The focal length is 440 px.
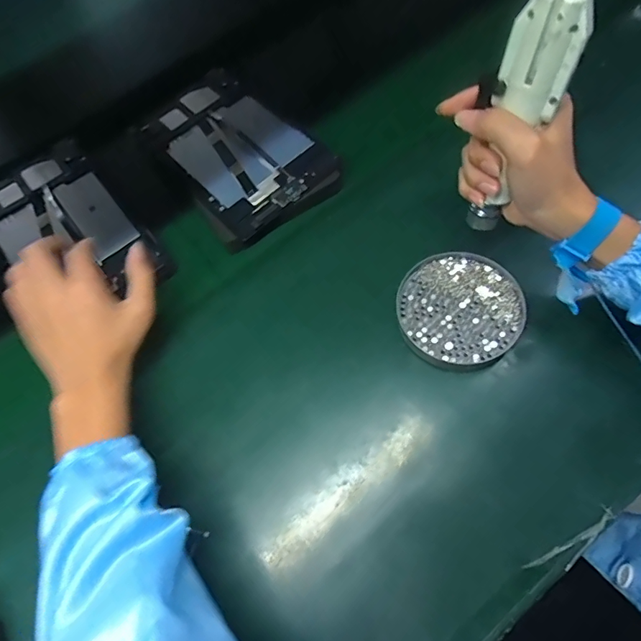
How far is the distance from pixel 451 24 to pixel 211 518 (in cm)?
155.2

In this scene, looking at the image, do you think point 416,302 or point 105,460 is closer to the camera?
point 105,460

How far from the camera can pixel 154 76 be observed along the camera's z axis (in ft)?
4.894

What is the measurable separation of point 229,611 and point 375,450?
17.0cm

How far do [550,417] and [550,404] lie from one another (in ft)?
0.038

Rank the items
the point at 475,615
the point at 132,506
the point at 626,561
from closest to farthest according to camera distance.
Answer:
1. the point at 132,506
2. the point at 475,615
3. the point at 626,561

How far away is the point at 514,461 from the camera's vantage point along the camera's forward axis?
37.4cm

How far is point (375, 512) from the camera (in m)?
0.365

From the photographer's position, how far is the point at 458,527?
357mm

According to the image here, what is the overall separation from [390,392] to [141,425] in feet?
0.754

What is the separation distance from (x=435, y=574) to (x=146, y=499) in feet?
0.748

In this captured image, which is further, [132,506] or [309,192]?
[309,192]

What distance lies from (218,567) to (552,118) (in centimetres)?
41.8

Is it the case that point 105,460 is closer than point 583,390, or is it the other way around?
point 105,460

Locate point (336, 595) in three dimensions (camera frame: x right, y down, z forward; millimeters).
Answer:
(13, 218, 347)

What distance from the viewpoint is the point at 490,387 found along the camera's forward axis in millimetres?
402

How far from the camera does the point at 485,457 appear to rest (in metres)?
0.378

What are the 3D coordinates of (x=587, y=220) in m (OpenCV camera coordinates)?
(0.197, -0.074, 0.323)

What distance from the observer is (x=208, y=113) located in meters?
0.553

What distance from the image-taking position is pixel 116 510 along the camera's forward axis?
287mm

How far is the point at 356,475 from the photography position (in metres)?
0.376

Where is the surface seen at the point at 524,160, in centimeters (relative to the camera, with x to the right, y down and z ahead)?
(14.2, -11.1, 30.3)

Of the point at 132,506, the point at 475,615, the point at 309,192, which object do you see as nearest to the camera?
the point at 132,506
